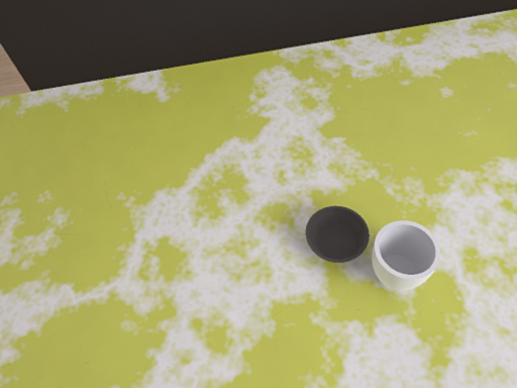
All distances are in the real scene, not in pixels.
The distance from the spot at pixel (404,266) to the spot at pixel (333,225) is 7.9 cm.
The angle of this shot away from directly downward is 32°.
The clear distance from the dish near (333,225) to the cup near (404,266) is 0.8 cm.
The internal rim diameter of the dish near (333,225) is 5.6 cm.
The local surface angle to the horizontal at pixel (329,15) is 90°.
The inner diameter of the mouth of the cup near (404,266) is 4.9 cm.
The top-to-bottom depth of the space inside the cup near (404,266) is 4.7 cm.
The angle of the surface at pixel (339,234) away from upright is 90°.
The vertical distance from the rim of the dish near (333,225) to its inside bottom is 1.6 cm.
